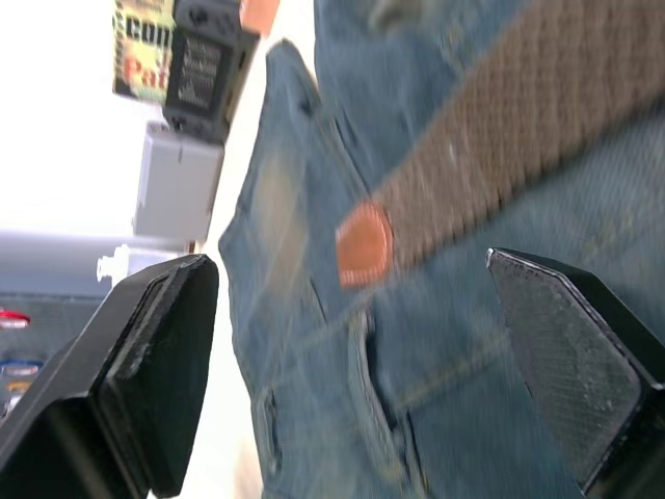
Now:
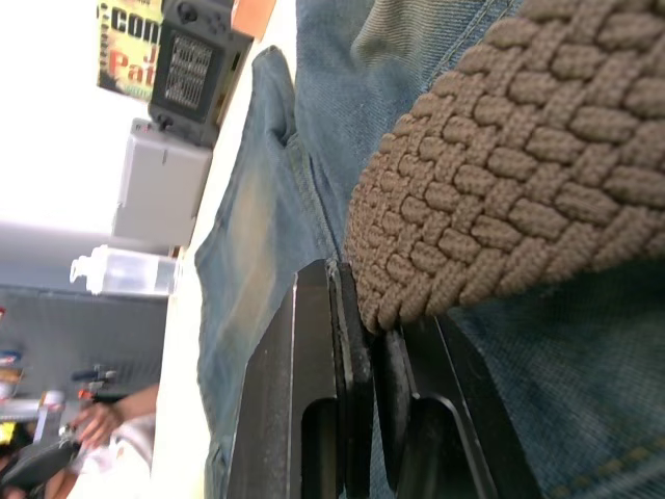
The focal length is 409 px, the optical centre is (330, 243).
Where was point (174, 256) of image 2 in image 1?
[190, 251]
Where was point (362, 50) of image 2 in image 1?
[380, 19]
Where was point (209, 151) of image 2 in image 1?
[221, 147]
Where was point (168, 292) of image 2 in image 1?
hidden
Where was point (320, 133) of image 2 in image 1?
[346, 96]
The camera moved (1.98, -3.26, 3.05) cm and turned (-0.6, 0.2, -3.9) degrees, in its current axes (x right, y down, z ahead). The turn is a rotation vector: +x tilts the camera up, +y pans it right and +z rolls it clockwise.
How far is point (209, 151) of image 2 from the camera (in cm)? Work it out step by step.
In image 1: (221, 147)
Lens distortion: small
Corrected for the turn = (221, 147) rotated by (0.6, -0.2, 3.9) degrees = (226, 135)
Shift in x = 226 - 209 = 17 px
Pixels from centre = 226 - 330 = -104 px
Depth = (focal length * move right - pixels from centre * move ahead) / shift = (409 * 1.98 - (-104) * 3.05) / 17 = (809.82 - (-317.2)) / 17 = 1127.02 / 17 = 66.3 cm
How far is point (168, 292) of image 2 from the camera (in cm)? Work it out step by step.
In image 1: hidden, so can't triangulate
Depth ≈ 79.9 cm
